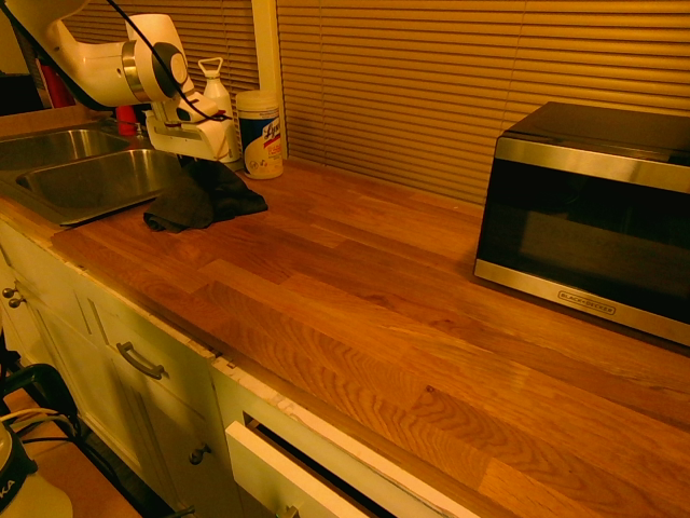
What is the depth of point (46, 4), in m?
0.49
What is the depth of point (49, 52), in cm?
59.4
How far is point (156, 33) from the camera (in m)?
0.70
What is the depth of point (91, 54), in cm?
66.4
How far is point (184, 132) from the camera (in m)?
0.83
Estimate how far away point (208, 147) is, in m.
0.81
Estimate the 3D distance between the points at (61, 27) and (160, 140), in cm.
29.7
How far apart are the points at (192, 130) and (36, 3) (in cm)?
33.0
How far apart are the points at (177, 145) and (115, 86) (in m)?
0.19
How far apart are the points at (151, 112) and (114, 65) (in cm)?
21.7
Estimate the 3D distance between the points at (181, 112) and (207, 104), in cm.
5.0
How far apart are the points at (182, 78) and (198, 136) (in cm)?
11.7
